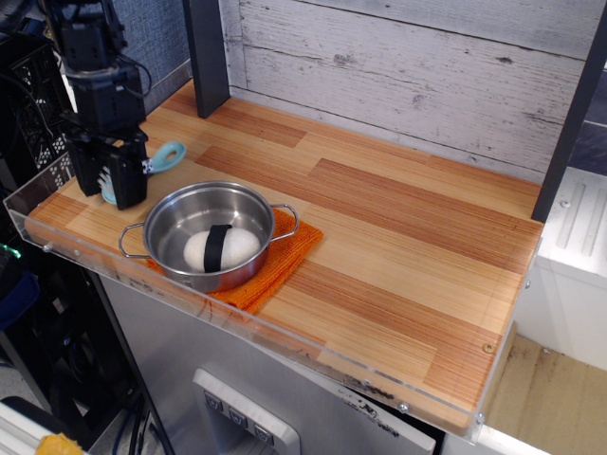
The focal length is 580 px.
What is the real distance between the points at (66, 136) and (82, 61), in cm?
7.9
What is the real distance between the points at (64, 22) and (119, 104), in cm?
7.0
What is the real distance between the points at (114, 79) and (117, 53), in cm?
1.9
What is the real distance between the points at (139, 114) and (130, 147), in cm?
3.9
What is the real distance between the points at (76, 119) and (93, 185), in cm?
5.9
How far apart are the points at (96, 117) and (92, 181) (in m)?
0.076
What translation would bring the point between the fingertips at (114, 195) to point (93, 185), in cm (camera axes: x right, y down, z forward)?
-2.0, -0.9, 0.7
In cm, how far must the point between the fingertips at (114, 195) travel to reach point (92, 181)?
2.5
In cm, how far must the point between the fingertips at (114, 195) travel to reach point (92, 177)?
2.6
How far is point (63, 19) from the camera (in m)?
0.440
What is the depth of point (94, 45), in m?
0.422
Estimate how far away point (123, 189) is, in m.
0.457
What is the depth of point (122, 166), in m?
0.447
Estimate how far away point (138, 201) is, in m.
0.482
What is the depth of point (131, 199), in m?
0.475
